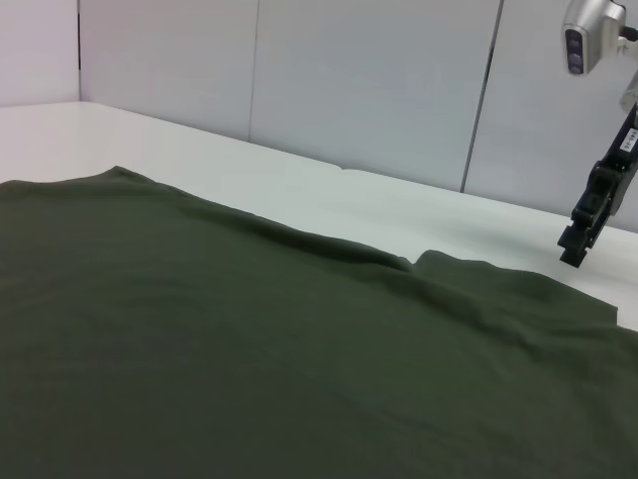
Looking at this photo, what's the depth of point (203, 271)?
53.4 centimeters
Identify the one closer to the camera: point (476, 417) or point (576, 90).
point (476, 417)
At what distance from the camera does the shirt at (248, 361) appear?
40.7 centimeters
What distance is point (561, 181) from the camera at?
84.2 centimeters
